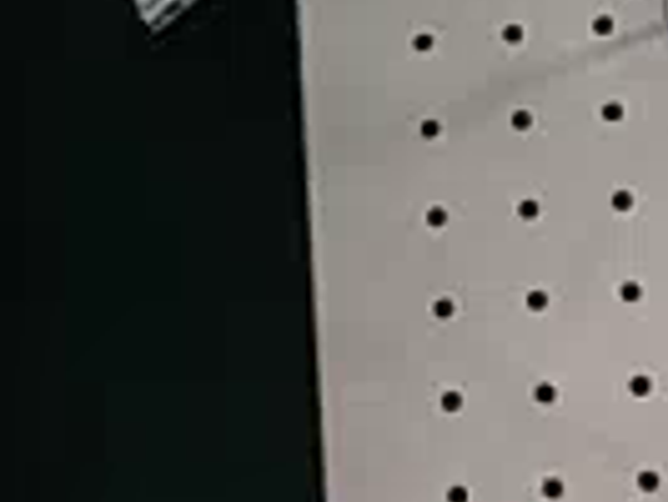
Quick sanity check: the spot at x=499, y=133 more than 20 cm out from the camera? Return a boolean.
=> true
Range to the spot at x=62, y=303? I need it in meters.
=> 0.378 m
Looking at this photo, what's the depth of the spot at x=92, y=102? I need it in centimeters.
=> 39.1 cm
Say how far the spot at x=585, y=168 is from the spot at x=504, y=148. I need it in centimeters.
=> 2.6 cm
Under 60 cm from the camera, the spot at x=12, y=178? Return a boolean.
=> true
